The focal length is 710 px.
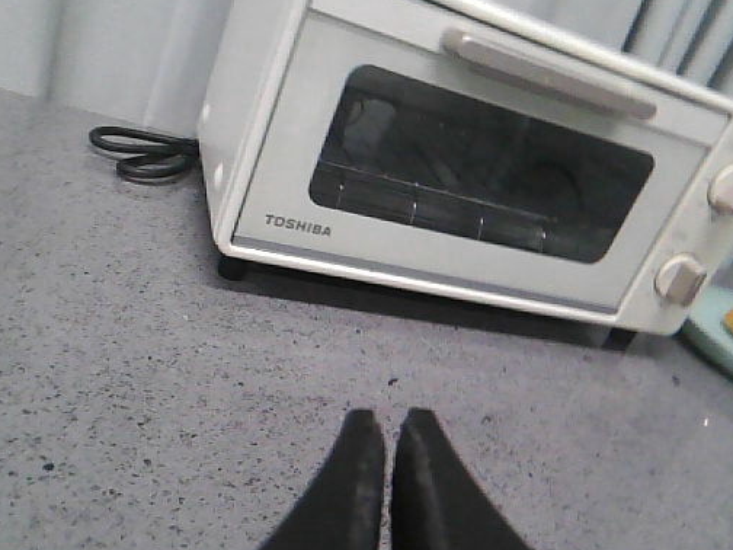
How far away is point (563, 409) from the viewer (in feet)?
1.476

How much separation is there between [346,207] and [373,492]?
0.345 meters

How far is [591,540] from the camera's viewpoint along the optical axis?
350 mm

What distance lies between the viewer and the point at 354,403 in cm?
38.1

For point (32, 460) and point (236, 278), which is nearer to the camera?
point (32, 460)

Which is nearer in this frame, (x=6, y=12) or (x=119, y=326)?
(x=119, y=326)

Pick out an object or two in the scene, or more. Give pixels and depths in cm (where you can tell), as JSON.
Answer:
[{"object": "handle bar", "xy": [546, 72], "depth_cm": 38.1}, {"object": "black power cord", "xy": [143, 156]}]

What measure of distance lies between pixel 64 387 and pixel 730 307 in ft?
2.089

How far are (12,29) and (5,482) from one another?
445 mm

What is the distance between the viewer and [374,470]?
0.092 metres

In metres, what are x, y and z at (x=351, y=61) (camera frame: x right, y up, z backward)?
(-0.008, 0.114, -0.380)

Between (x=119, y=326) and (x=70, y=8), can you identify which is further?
(x=70, y=8)

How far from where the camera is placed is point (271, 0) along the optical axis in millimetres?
403

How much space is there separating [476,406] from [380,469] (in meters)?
0.335

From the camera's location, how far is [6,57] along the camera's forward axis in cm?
59.7

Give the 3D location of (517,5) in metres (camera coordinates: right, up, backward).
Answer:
(0.142, 0.254, -0.667)

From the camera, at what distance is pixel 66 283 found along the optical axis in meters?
0.392

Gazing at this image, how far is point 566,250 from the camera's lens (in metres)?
0.483
